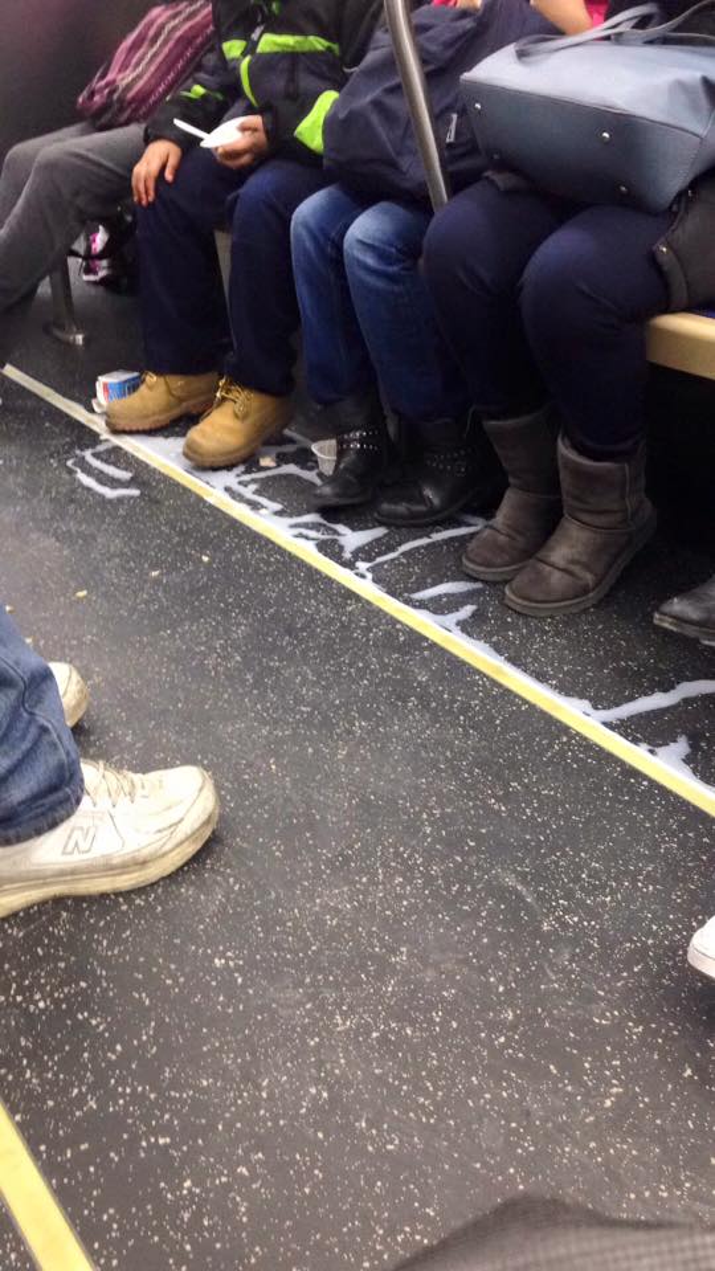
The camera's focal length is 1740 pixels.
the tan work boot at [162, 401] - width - 0.12 m
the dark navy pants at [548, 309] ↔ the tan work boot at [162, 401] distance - 1.26 m
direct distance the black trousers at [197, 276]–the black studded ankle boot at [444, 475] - 0.81 m
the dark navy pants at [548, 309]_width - 0.40 m
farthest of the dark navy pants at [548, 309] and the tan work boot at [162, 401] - The tan work boot
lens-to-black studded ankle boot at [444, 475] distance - 3.15 m
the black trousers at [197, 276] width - 0.40 m
